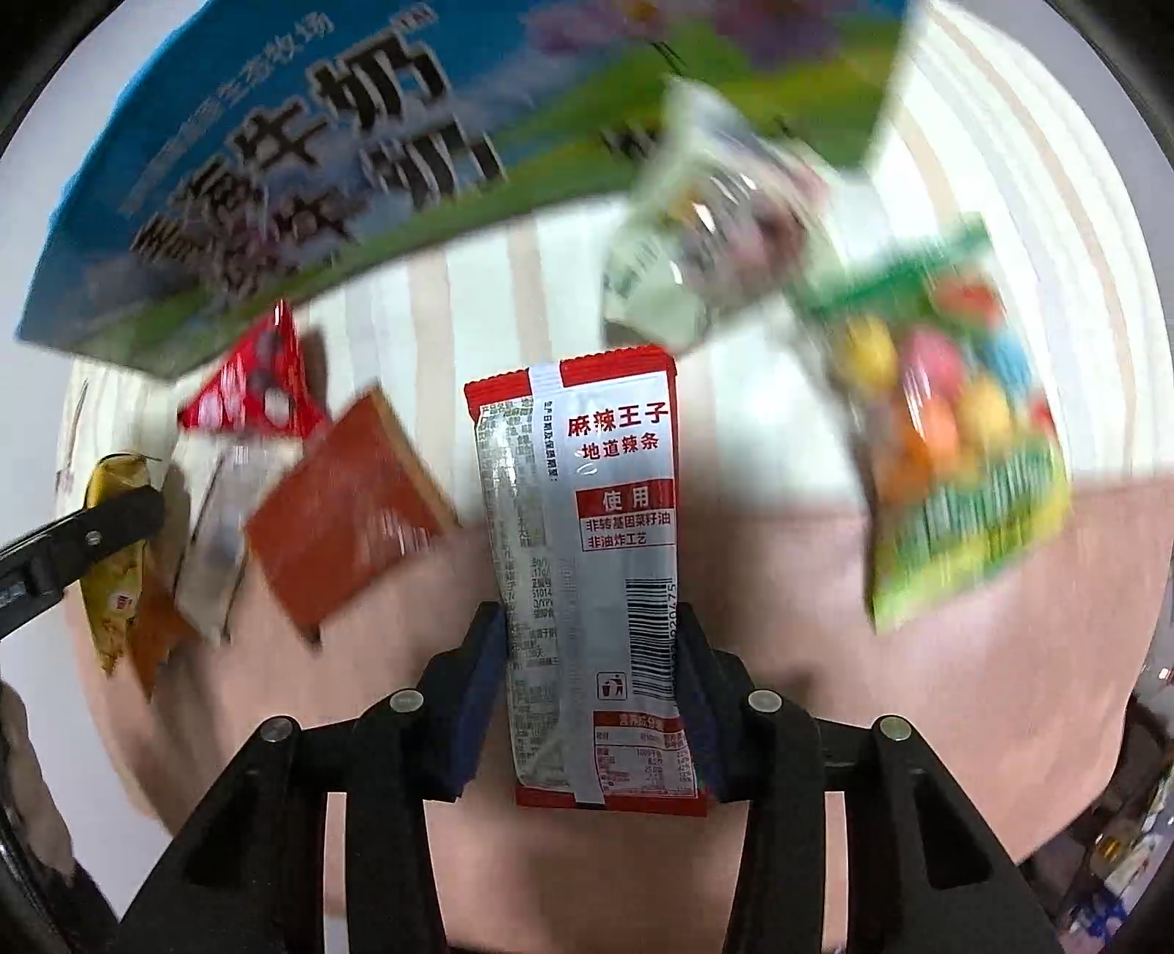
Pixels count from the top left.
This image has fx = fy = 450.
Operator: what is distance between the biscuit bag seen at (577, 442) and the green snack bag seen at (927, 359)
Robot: My estimate is 9.6 cm.
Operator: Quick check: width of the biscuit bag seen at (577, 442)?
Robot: I'd estimate 4.3 cm.
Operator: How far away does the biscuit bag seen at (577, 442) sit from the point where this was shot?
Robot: Looks like 10.1 cm.
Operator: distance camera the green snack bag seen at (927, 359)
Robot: 9.0 cm or so.
